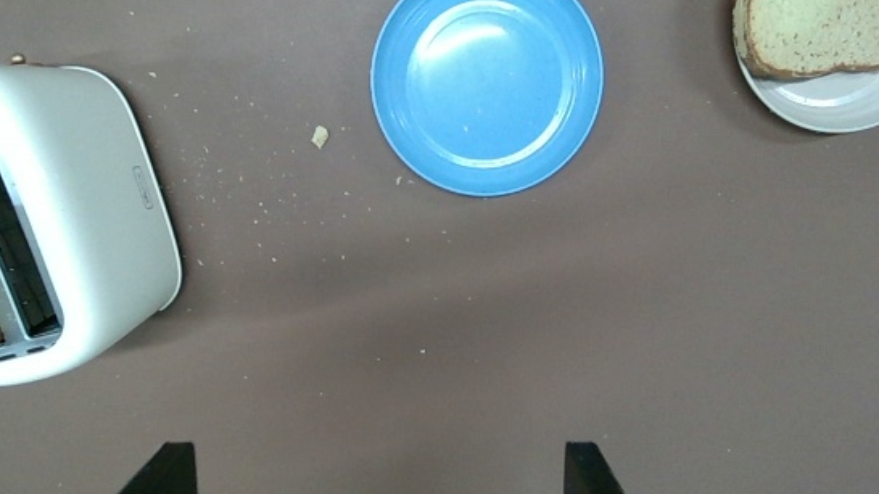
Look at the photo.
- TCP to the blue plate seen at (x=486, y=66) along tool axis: 15.6 in
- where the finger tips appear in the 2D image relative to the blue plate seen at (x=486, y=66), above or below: below
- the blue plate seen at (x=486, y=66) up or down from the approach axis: up
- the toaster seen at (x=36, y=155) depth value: 16.2 in
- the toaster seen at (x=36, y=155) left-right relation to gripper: left
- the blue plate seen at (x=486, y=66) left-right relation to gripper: right
